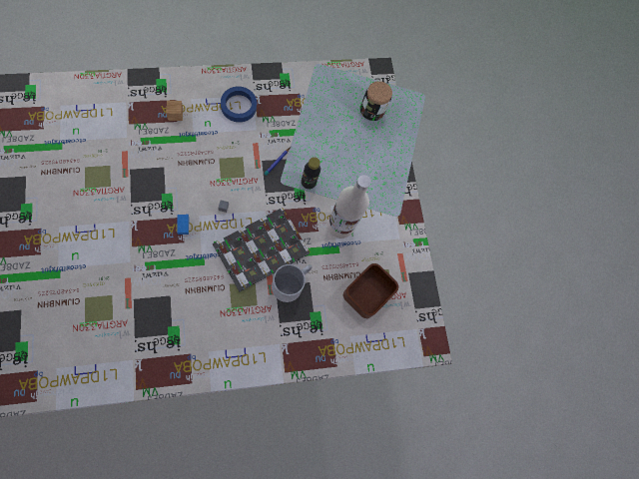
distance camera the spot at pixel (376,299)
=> 4.6 feet
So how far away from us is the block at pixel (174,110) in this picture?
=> 4.8 feet
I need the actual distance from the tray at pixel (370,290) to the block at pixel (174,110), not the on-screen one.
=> 2.4 feet
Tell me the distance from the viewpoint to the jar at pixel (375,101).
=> 4.8 feet
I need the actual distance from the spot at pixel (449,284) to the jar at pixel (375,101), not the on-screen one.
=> 3.2 feet
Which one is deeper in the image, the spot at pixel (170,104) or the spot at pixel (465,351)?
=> The spot at pixel (465,351)
